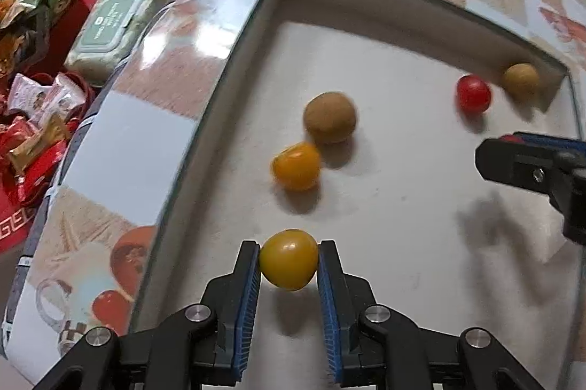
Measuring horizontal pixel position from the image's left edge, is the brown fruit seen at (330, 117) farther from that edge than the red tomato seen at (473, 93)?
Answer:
no
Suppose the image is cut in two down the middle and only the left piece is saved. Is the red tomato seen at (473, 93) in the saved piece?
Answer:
no
